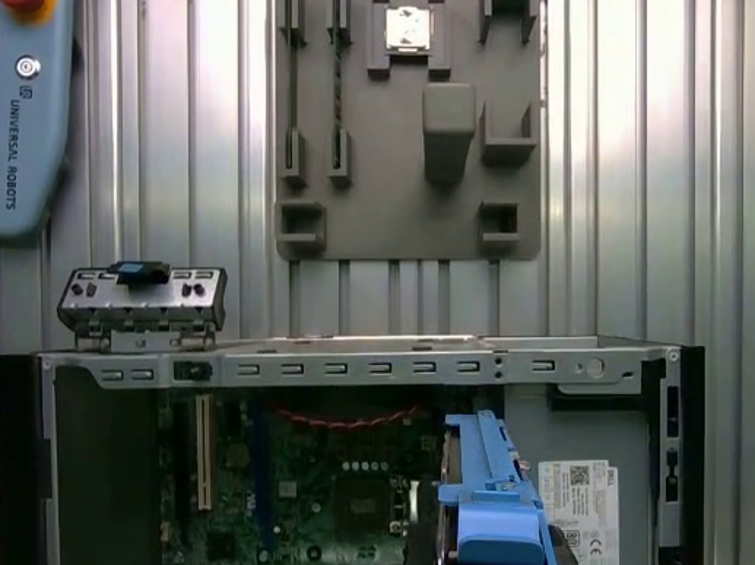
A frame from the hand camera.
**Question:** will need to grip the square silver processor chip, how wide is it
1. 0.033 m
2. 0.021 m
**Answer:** 1

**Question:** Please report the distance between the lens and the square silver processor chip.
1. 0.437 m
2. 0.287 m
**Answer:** 1

